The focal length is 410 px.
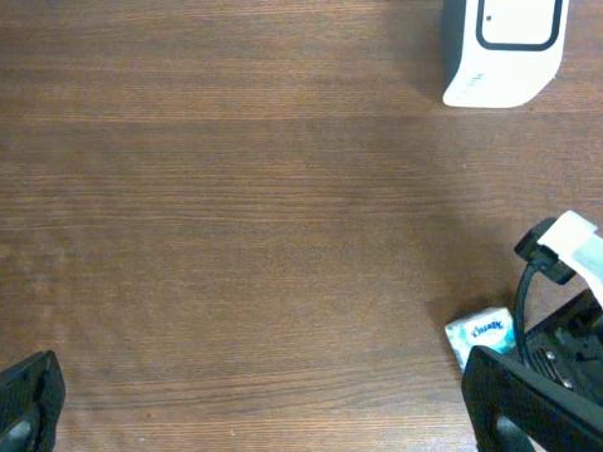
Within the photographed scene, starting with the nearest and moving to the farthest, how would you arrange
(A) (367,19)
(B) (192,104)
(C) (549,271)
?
(C) (549,271)
(B) (192,104)
(A) (367,19)

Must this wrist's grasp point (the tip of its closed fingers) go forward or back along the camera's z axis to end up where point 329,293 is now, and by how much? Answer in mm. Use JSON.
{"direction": "forward", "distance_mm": 290}

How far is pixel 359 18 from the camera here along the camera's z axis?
1.444 feet

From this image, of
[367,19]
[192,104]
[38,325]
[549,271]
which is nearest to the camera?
[549,271]

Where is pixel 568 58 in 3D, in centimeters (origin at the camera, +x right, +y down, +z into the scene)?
(28.3, -17.8, 45.6)

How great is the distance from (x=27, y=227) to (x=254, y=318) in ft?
0.76

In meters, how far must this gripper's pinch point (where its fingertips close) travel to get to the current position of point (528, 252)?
0.28

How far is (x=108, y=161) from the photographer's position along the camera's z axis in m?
0.39

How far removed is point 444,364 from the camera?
0.38 metres

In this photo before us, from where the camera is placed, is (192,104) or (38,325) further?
(192,104)

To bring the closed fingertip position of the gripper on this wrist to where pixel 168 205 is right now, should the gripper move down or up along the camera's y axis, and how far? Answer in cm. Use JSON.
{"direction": "up", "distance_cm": 5.4}

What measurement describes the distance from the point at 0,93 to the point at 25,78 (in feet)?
0.10

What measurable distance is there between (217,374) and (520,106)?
0.40 metres

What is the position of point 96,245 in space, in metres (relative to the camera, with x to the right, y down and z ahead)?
(-0.194, 0.018, 0.369)

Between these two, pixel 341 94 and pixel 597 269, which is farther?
pixel 341 94

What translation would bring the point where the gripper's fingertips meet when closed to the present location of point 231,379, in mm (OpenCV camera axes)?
(-54, 104, 266)

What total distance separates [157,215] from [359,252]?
0.20 metres

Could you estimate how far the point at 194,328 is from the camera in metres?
0.36

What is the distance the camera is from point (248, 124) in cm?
40.6

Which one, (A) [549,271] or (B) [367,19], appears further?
(B) [367,19]

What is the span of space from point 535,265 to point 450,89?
0.19 metres

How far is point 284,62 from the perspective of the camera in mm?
422

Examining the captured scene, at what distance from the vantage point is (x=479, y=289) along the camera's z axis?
1.313ft

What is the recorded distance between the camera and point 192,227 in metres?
0.38

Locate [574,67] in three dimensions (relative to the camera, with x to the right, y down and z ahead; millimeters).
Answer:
(288, -168, 455)

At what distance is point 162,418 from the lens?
0.35 meters

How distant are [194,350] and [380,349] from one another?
169 millimetres
